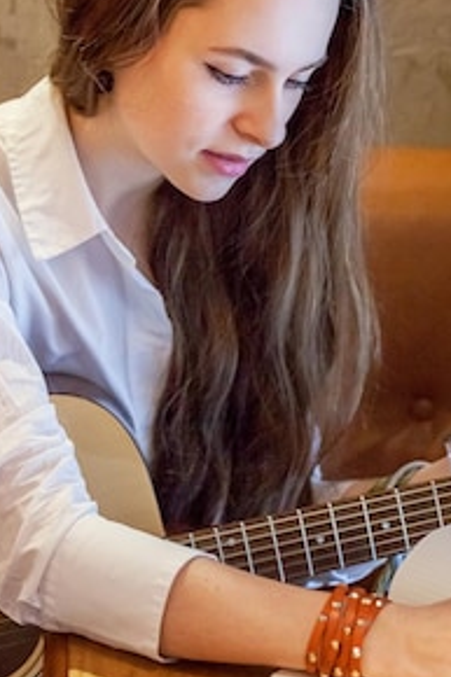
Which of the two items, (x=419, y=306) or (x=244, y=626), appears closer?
(x=244, y=626)

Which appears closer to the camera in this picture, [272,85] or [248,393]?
[272,85]

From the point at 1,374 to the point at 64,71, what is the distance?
0.30 m

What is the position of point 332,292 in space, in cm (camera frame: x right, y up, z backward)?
(10, 4, -142)

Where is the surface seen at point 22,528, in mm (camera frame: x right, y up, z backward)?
(-142, -133, -1079)

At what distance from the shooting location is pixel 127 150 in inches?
50.8

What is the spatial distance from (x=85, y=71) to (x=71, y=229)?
0.43ft

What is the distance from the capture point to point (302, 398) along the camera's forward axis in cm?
142

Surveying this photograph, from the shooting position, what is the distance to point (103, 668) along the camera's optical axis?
105cm

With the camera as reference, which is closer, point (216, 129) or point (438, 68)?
point (216, 129)

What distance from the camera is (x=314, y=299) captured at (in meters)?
1.41

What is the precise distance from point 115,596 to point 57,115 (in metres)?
0.43

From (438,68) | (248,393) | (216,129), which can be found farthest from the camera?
(438,68)

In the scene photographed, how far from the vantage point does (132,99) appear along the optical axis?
122 cm

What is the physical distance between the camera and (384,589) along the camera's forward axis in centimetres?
126

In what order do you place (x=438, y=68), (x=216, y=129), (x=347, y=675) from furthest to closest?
(x=438, y=68) → (x=216, y=129) → (x=347, y=675)

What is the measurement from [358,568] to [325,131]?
378mm

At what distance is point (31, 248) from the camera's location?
1.25 metres

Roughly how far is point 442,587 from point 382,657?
0.13 metres

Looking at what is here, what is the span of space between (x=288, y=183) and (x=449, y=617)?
483 millimetres

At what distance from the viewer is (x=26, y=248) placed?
4.11ft

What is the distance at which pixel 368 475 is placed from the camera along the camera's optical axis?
1.69 metres

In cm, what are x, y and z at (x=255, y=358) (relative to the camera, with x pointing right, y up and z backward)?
(3, -2, -141)
